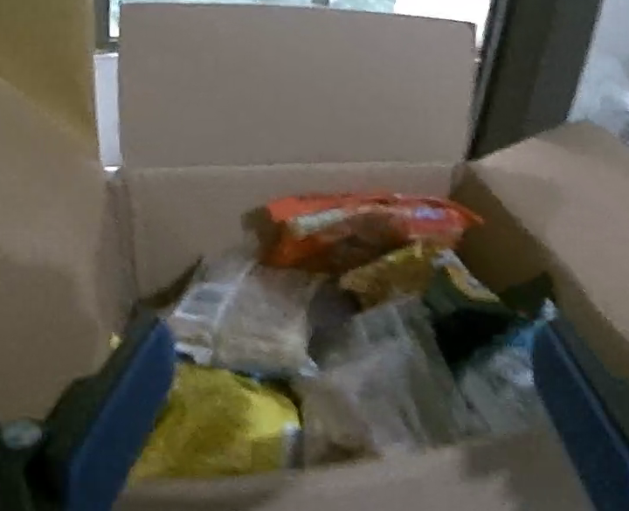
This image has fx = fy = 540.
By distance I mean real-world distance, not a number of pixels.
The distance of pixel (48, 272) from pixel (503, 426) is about 25 cm.
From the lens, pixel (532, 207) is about 35 cm away.
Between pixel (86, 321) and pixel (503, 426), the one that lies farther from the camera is pixel (503, 426).
